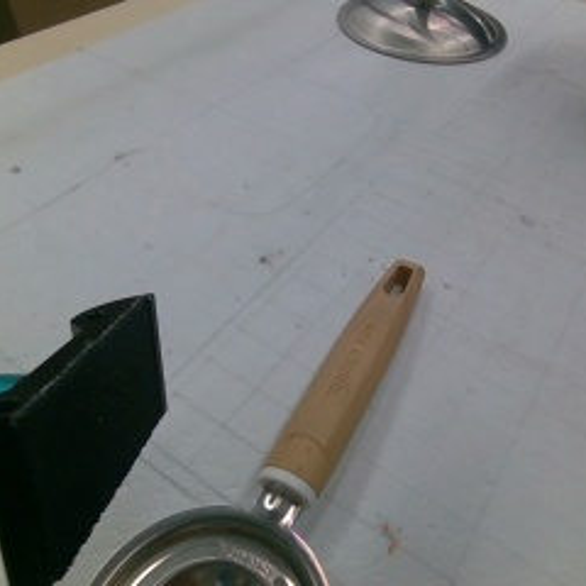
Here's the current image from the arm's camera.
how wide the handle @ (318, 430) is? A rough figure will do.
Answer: 2 cm.
